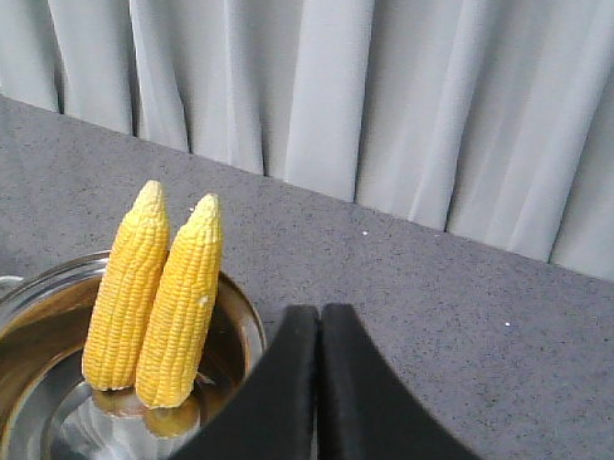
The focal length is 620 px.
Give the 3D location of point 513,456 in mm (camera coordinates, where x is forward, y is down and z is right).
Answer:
(576, 205, 188)

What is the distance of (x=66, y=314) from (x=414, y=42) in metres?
0.437

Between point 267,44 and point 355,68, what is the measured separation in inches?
4.64

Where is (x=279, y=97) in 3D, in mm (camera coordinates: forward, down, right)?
(770, -166, -34)

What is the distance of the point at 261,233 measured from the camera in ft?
2.548

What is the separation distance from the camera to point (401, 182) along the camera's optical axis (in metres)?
0.782

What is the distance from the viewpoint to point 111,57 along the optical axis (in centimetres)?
83.2

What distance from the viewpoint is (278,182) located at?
0.848 metres

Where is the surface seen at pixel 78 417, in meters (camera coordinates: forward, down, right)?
(0.521, 0.152, -0.184)

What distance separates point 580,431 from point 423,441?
60.2 centimetres

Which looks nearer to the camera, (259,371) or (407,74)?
(259,371)

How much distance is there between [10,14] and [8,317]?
20.90 inches

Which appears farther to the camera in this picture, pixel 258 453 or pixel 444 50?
pixel 444 50

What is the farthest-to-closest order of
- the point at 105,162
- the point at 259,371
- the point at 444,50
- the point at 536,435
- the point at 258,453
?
the point at 105,162, the point at 444,50, the point at 536,435, the point at 259,371, the point at 258,453

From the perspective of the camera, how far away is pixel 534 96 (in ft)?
2.105

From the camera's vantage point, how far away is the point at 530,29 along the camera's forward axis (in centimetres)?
59.9

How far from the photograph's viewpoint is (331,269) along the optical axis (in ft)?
2.420

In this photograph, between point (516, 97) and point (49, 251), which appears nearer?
point (516, 97)

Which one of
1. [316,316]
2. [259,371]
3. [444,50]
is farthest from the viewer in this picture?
[444,50]

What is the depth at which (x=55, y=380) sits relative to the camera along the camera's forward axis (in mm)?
530

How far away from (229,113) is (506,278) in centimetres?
39.8

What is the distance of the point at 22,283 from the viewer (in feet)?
1.696

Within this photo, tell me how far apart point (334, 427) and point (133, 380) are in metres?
0.479
